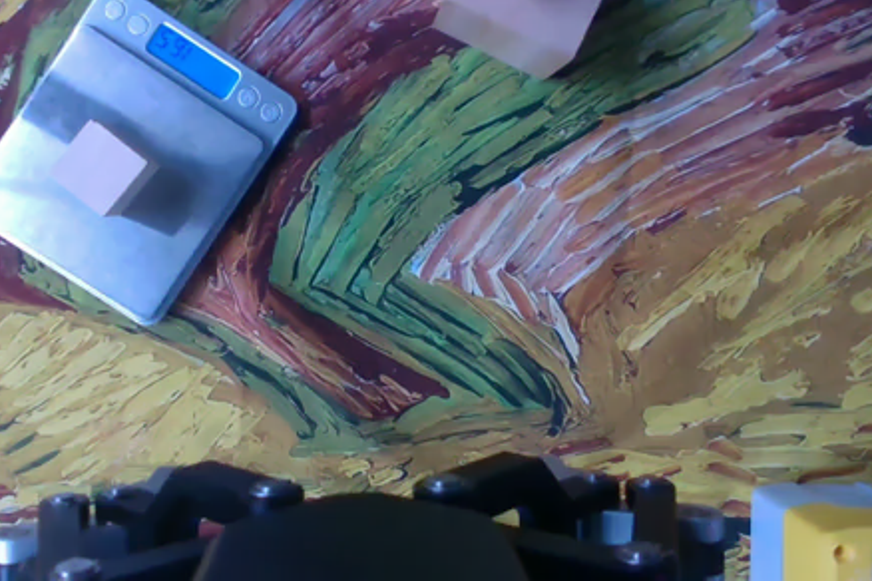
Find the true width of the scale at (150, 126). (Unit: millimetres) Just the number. 103
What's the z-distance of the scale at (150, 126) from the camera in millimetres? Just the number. 408
